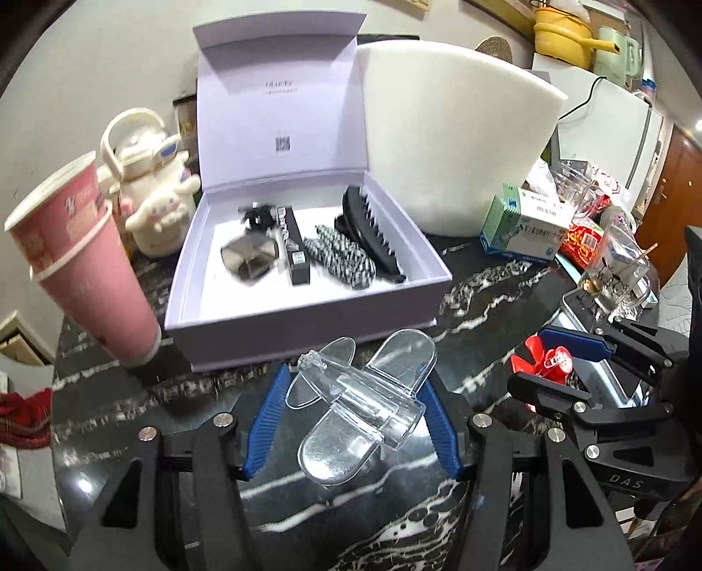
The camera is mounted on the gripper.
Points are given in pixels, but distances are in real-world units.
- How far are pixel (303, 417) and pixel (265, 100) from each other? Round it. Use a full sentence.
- Pixel (303, 417) and pixel (265, 100) are 36 centimeters apart.
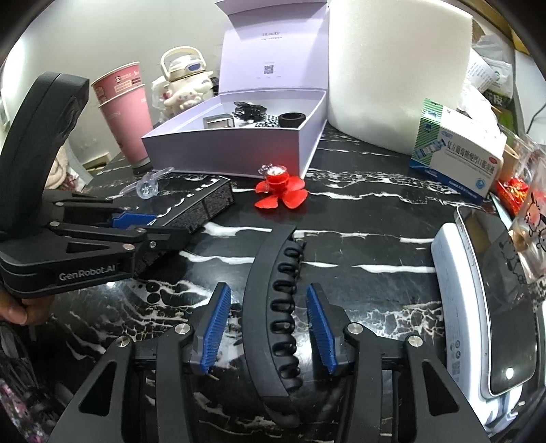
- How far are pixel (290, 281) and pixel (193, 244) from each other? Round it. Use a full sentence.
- Pixel (290, 281) and pixel (193, 244) are 9 centimeters apart.
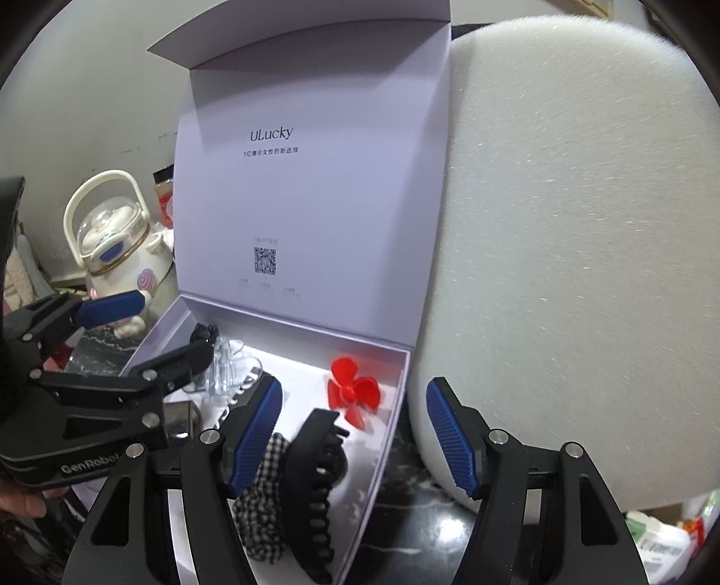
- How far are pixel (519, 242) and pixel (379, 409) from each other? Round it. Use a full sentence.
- Pixel (519, 242) and pixel (379, 409) are 17 centimeters apart.
